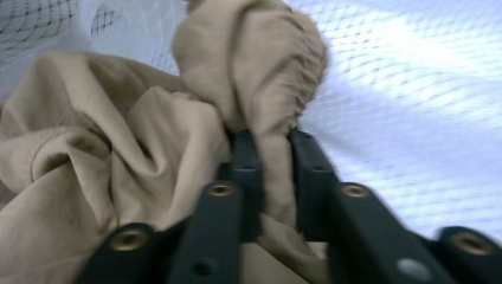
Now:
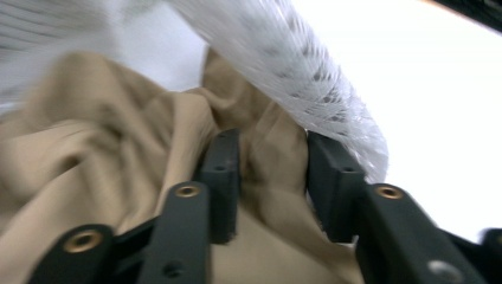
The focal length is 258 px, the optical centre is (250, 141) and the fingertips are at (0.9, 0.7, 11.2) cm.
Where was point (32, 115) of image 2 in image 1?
[13, 121]
